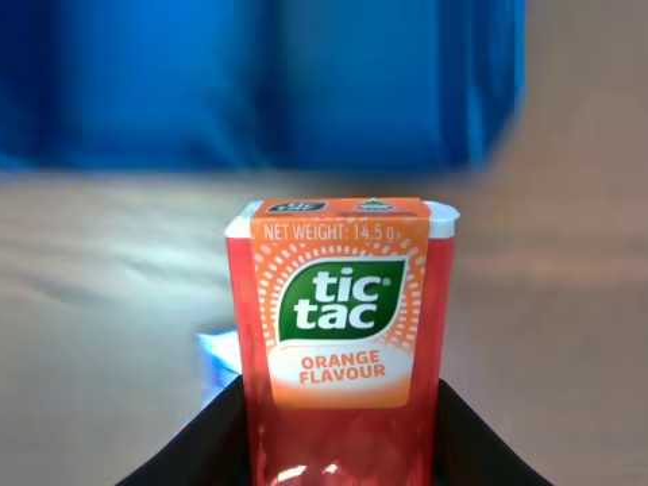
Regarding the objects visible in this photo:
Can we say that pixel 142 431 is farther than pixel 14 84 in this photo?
Yes

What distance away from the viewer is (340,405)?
7.5 cm

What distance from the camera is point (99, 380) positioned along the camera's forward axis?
22.0 cm

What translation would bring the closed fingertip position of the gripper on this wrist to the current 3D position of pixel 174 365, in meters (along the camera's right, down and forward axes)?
(-0.077, 0.026, 0.125)

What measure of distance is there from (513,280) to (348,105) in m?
0.126

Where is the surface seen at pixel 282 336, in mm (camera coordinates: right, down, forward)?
(-7, 16, 73)

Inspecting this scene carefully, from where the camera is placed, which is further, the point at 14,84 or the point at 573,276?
the point at 573,276

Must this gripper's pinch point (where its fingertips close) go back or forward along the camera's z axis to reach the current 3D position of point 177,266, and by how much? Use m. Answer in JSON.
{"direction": "forward", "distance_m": 0.125}

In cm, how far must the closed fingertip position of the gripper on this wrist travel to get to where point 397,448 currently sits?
2.3

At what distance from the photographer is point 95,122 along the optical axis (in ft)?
0.709

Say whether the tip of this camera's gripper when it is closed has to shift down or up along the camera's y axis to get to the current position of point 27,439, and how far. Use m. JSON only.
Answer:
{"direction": "down", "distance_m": 0.062}

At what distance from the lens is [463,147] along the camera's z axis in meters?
0.226

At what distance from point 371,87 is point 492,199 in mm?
86

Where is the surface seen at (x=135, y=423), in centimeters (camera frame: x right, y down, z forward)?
(-9.5, 9.1, 22.1)

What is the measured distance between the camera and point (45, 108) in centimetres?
20.9

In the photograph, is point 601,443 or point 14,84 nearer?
point 14,84

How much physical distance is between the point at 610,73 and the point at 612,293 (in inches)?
4.70

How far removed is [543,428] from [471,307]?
7.8 cm

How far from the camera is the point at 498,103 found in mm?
227

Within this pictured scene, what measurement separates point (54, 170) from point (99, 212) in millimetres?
30

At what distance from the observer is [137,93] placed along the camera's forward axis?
0.712 ft

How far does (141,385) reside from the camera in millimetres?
221

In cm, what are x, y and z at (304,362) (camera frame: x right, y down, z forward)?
(-0.3, 2.0, 7.4)

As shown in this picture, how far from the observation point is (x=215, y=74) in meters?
0.219

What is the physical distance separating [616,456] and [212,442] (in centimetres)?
25.8
